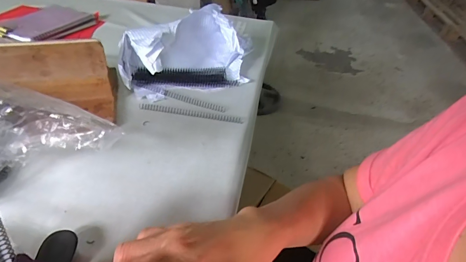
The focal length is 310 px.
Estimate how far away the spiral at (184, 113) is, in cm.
63.2
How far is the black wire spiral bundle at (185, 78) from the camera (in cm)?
72.4
